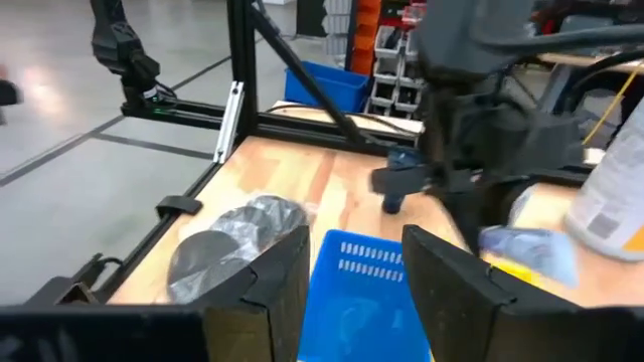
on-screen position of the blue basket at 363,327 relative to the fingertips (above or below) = below
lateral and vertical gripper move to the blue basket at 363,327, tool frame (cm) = right 3, down 20
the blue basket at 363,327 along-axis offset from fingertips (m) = 0.17
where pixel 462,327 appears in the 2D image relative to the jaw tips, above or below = below
